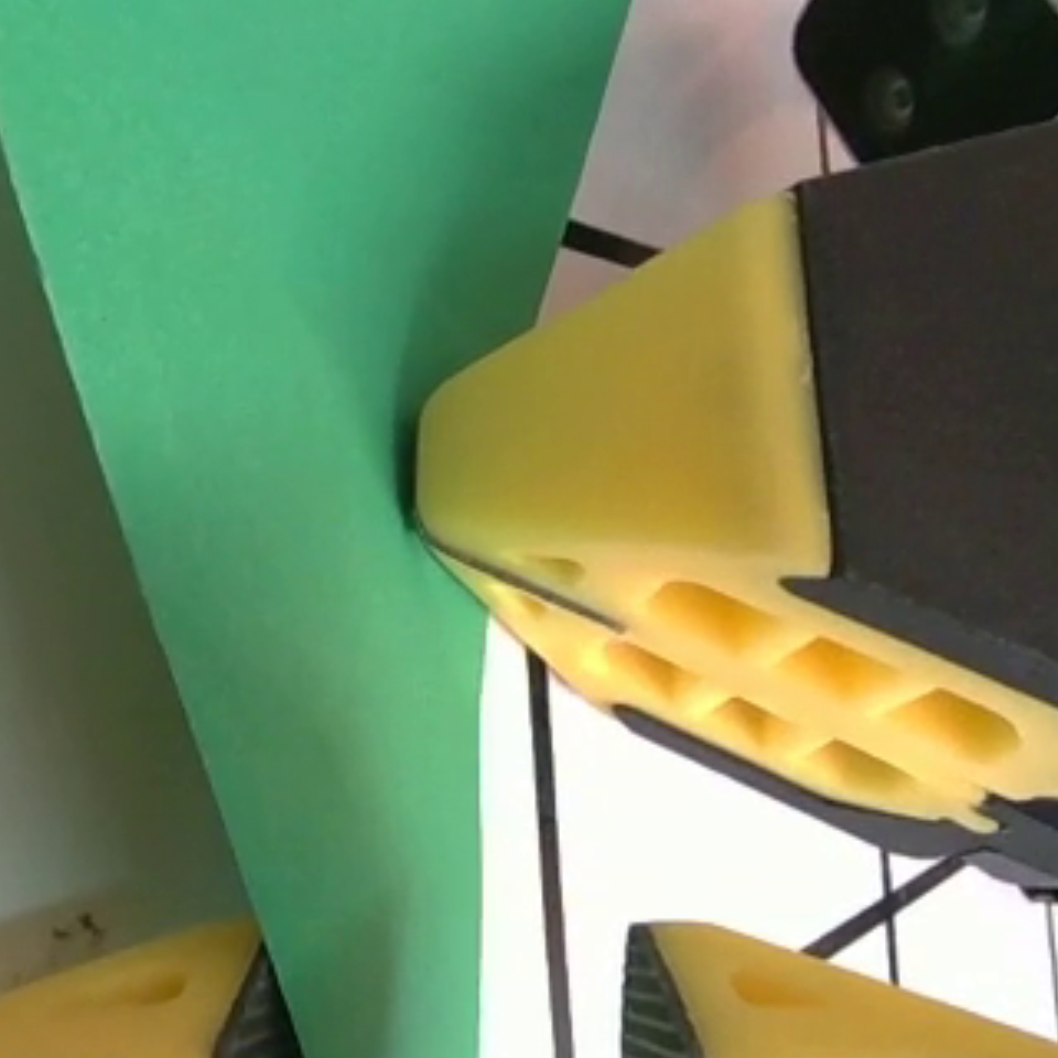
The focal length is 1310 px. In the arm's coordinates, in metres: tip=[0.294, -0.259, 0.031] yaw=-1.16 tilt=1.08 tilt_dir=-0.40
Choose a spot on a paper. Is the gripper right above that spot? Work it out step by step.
Paper: at (388, 996)
Going straight down, the gripper lands at: (246, 953)
Offset right in the image ≈ 0.013 m
Offset up in the image ≈ -0.005 m
Image right, in the arm's axes = (cos(yaw), sin(yaw)) = (cos(-1.16), sin(-1.16)) = (0.399, -0.917)
Image up, in the arm's axes = (-sin(yaw), cos(yaw)) = (0.917, 0.399)
Move = offset right × image right + offset up × image up = 0.013 × (0.399, -0.917) + (-0.005) × (0.917, 0.399) = (0.001, -0.014) m
New position = tip + move = (0.294, -0.259) + (0.001, -0.014) = (0.295, -0.273) m
Length of the move = √(0.001² + (-0.014)²) = 0.014 m
Lined up (within 0.02 m)? 0.014 < 0.02, so yes
